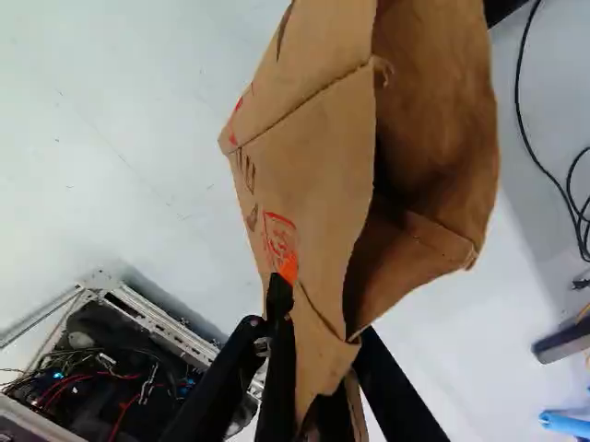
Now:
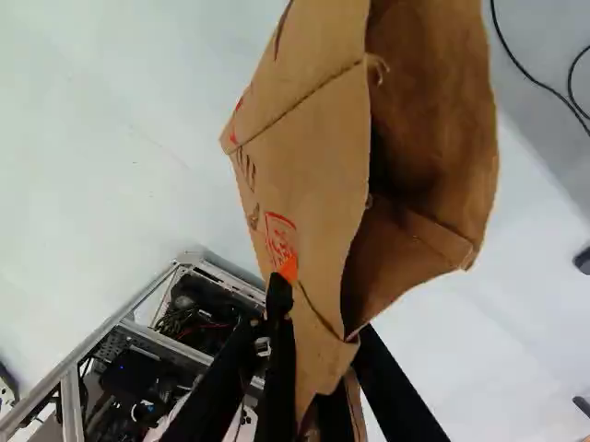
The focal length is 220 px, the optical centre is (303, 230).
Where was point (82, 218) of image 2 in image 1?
out of view
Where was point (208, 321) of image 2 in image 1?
[109, 370]
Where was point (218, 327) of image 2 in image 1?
[122, 378]
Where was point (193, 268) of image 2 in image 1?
[104, 294]
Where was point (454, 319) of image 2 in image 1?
hidden
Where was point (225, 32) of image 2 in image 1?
[211, 10]
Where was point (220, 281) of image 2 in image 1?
[140, 316]
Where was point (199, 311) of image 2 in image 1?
[100, 356]
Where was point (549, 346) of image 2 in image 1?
[491, 422]
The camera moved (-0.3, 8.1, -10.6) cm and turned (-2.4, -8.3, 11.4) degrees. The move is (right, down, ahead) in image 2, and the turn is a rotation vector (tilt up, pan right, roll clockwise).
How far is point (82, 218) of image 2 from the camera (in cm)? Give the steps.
In image 1: out of view, so can't triangulate
Depth by eye ~ 68.3 cm
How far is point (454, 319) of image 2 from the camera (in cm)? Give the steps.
In image 1: hidden, so can't triangulate
Depth by eye ~ 76.7 cm
